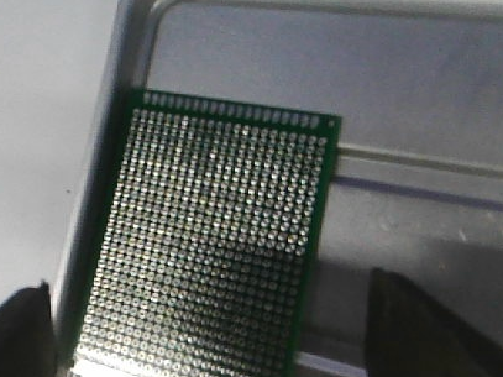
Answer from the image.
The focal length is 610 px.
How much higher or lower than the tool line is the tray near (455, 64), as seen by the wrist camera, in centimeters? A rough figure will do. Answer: Up 4 centimetres
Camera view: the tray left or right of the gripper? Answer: Right
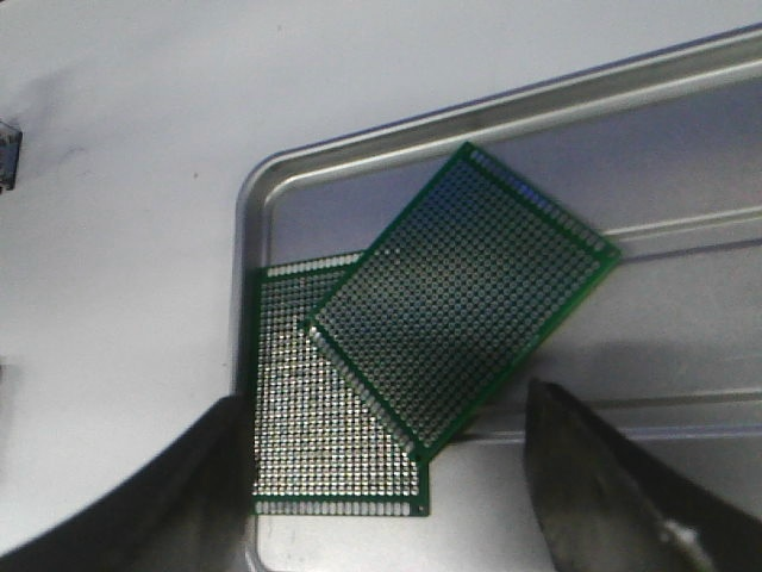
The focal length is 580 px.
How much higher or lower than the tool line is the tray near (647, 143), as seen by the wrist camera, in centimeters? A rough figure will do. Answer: Up 5 centimetres
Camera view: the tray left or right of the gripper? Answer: Right
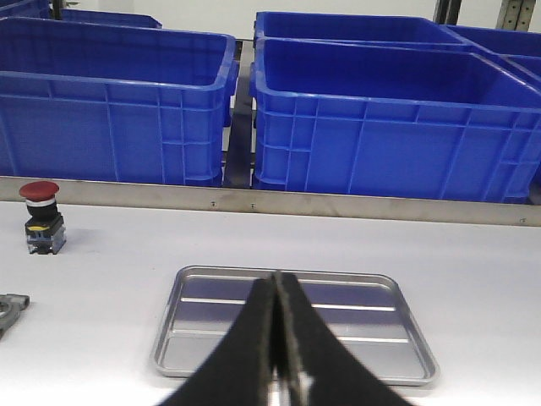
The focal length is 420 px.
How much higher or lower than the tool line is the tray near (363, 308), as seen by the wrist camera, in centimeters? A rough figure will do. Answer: Down 19 centimetres
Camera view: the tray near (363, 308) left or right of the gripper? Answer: Right
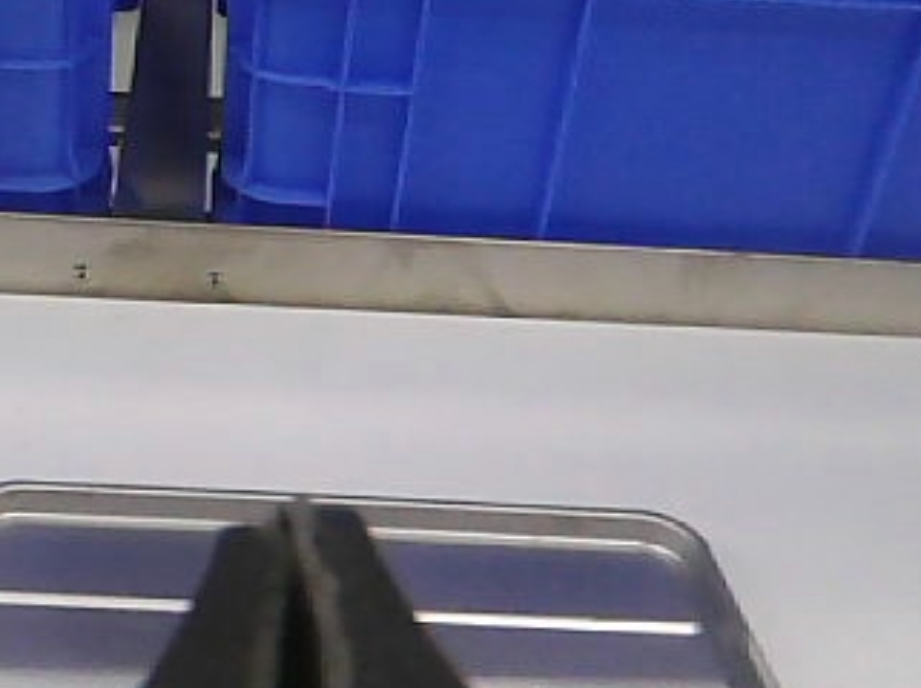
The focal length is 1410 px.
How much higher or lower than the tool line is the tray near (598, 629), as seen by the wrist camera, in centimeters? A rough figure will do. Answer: Down 19 centimetres
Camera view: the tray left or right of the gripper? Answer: Right
